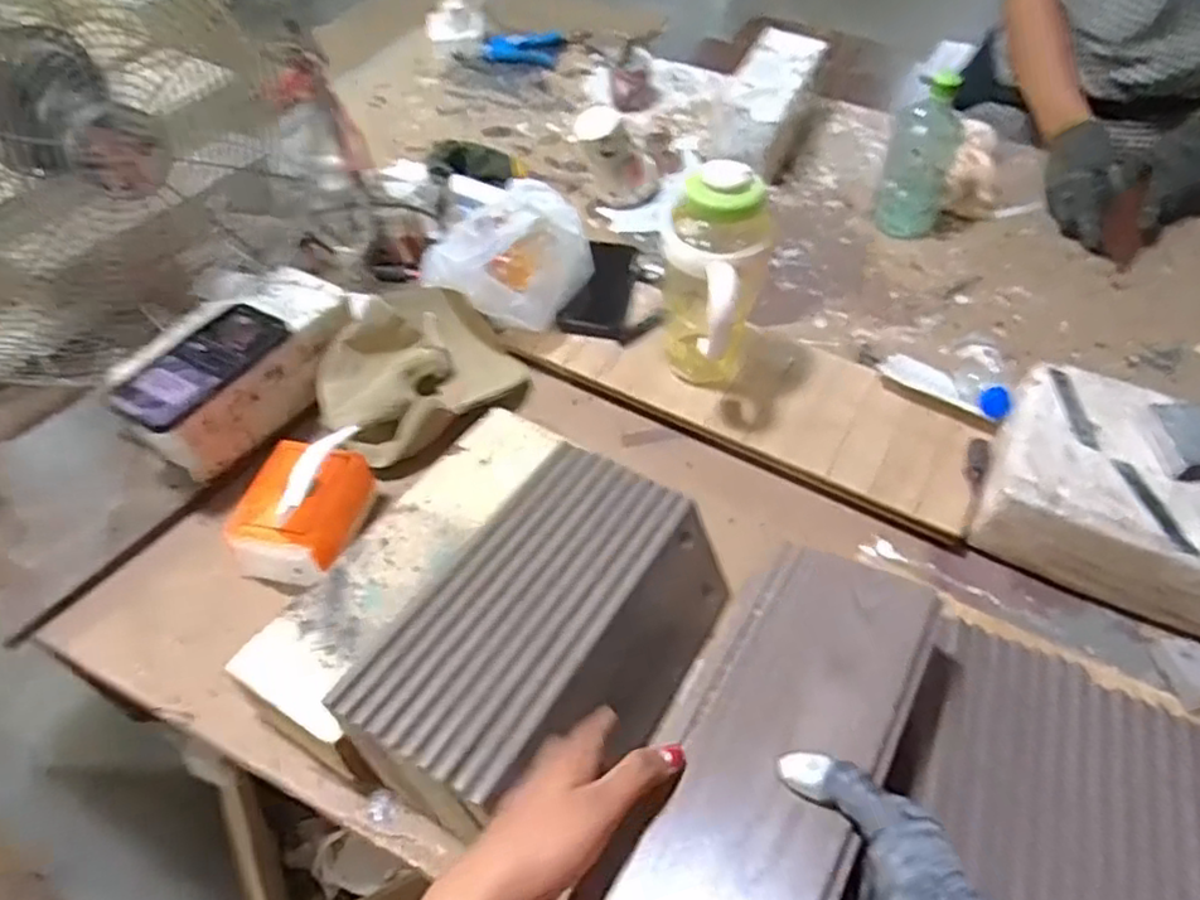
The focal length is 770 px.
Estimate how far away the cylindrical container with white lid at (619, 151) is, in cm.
108.8
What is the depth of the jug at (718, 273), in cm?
77.1
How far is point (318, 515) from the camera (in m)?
0.661
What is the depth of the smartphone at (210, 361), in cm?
73.1
